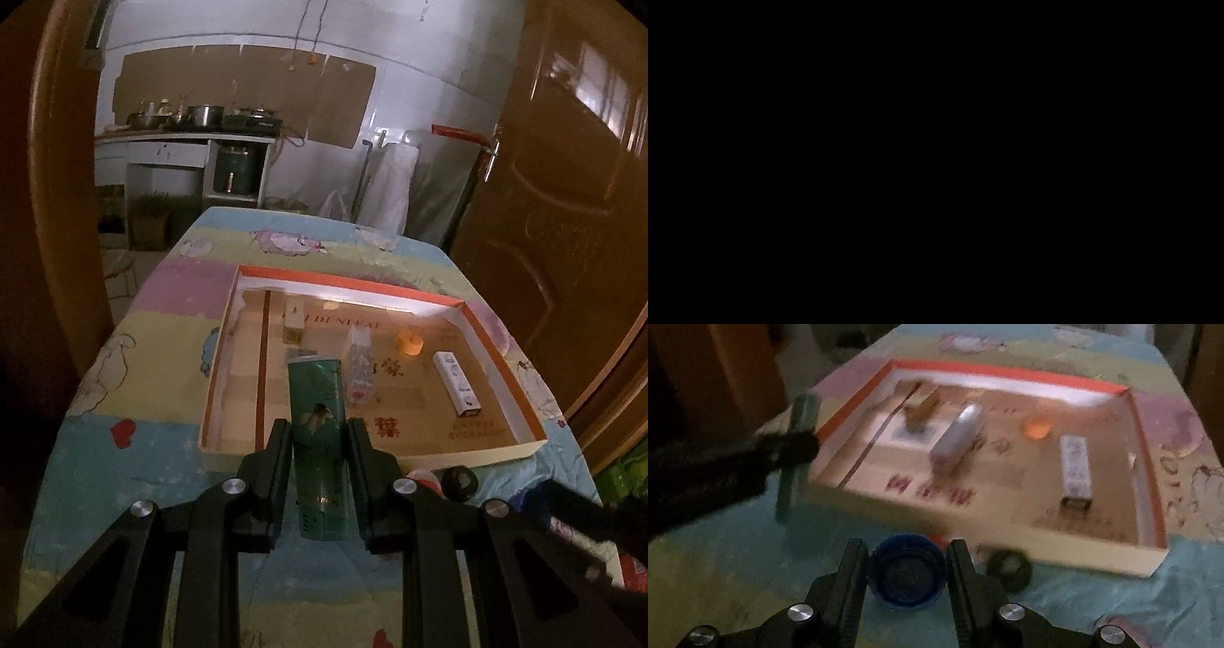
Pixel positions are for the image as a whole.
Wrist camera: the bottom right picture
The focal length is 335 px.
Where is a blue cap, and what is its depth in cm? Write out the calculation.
Position in the image: (909, 572)
Endpoints: (903, 609), (912, 533)
Size in pixels = sqrt((912 - 903)**2 + (609 - 533)**2) = 77 px
Real size ~ 2.8 cm
Depth = focal length * real size / size in pixels = 335 * 2.8 / 77 = 12.2 cm
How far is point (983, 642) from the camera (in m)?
0.067
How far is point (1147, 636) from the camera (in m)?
0.151
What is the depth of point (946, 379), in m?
0.406
